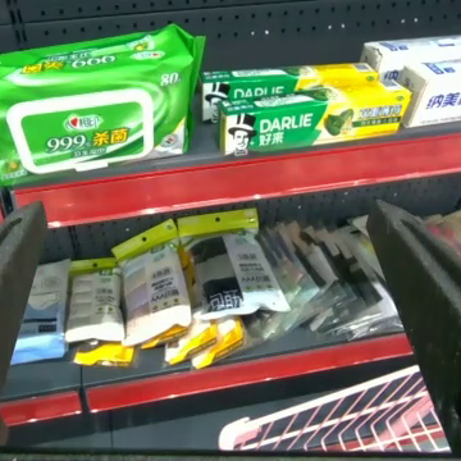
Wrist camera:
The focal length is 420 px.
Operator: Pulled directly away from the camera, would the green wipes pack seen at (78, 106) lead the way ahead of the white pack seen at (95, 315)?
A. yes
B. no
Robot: B. no
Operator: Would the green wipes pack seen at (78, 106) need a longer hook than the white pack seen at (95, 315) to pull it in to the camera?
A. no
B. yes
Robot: A. no
